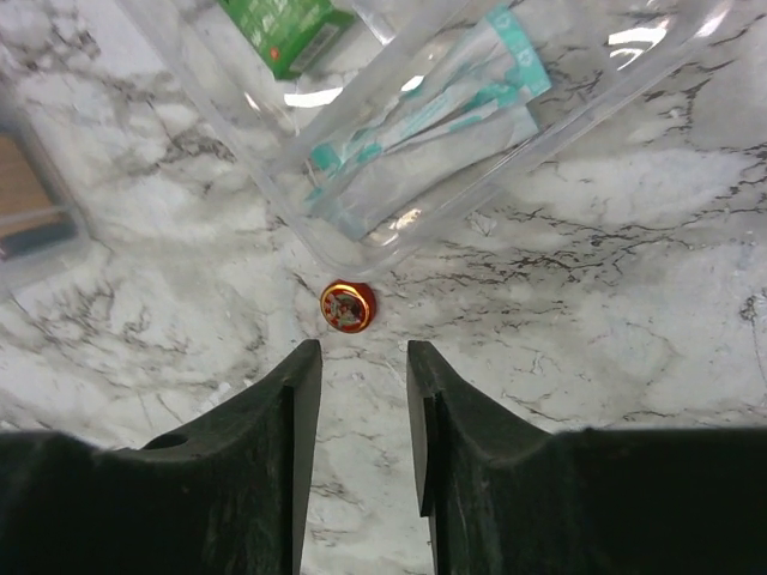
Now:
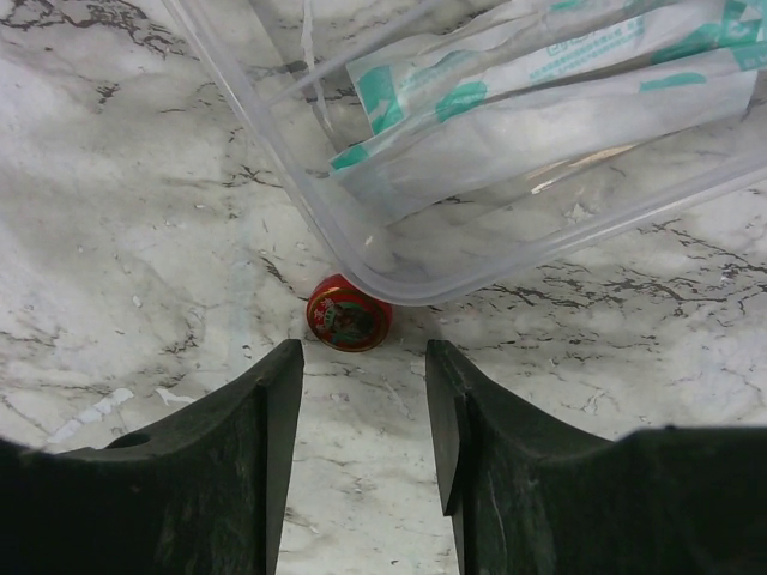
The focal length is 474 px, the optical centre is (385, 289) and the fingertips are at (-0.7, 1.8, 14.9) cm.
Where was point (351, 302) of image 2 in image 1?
[345, 295]
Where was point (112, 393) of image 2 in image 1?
[218, 387]
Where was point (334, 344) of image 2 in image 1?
[341, 328]
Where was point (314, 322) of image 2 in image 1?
[325, 313]
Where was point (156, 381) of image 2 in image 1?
[243, 374]
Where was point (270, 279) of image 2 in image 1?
[300, 288]
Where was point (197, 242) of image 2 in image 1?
[257, 269]
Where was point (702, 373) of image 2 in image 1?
[613, 328]
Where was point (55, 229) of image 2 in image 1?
[185, 271]
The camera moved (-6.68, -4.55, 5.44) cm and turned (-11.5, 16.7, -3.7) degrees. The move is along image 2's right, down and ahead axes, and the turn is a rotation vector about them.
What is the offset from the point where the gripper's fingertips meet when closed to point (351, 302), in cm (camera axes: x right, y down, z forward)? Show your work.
Match in image 1: (345, 295)
Lens distortion: small
Corrected for the turn = (345, 295) rotated by (11.5, -16.7, 3.7) degrees = (198, 187)
Shift in x = 198 - 351 = -153 px
Pixels from centre = 198 - 385 = -187 px
Depth = (focal length × move right - pixels from centre × move ahead) / shift = (474 × (-6.68) - (-187) × 5.44) / (-153) = (-3166.32 - (-1017.28)) / (-153) = -2149.04 / (-153) = 14.0 cm
Right of the camera = (x - centre x) × depth / focal length = (351 - 385) × 14.0 / 474 = -1.0 cm
Down from the camera = (y - centre y) × depth / focal length = (302 - 289) × 14.0 / 474 = 0.4 cm
Offset = (right, down, depth) - fingertips = (-1.0, 0.4, 14.0) - (-0.7, 1.8, 14.9) = (-0.3, -1.4, -0.9) cm
If I closed now, would that point be between the fingertips? maybe
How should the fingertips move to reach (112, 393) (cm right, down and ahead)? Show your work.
Match in image 1: (218, 387)
Lens distortion: small
Corrected for the turn = (218, 387) rotated by (11.5, -16.7, 3.7) degrees = (41, 281)
Shift in y = 281 - 393 = -112 px
Pixels from centre = 281 - 289 = -8 px
Depth = (focal length × move down - pixels from centre × move ahead) / shift = (474 × (-4.55) - (-8) × 5.44) / (-112) = (-2156.7 - (-43.52)) / (-112) = -2113.18 / (-112) = 18.9 cm
Right of the camera ≈ -11.1 cm
Down from the camera ≈ 4.2 cm
Offset = (right, down, depth) - fingertips = (-11.1, 4.2, 18.9) - (-0.7, 1.8, 14.9) = (-10.4, 2.4, 4.0) cm
If I closed now, would that point be between the fingertips? no
